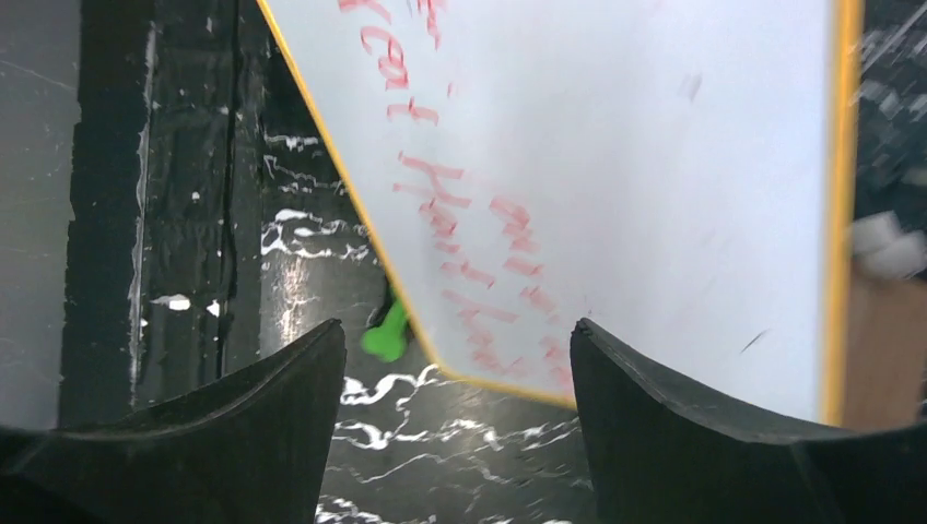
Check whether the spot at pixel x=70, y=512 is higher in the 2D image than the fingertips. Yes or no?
No.
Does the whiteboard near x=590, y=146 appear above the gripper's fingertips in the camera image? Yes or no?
Yes.
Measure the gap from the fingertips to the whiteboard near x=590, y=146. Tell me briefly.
The gap is 12.6 cm.
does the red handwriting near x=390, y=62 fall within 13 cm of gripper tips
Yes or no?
no
